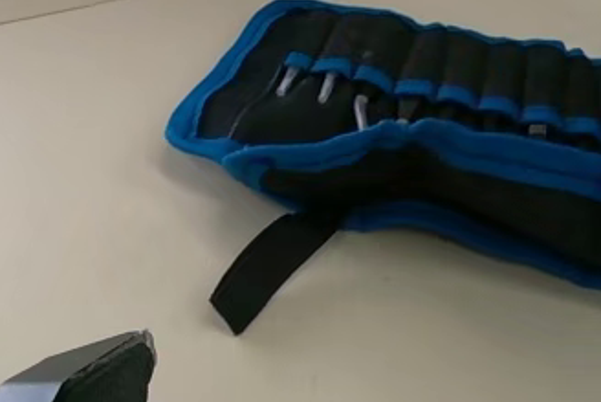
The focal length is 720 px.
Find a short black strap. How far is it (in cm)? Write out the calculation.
Location: (290, 239)
Edges: (253, 242), (289, 276)
Size in the image = √((289 − 253)² + (276 − 242)²) = 50 px
Actual size ≈ 1.5 cm
Depth = focal length × actual size / size in the image = 720 × 1.5 / 50 = 21.6 cm
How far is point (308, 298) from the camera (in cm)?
22.2
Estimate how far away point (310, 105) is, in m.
0.259
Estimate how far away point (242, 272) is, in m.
0.215
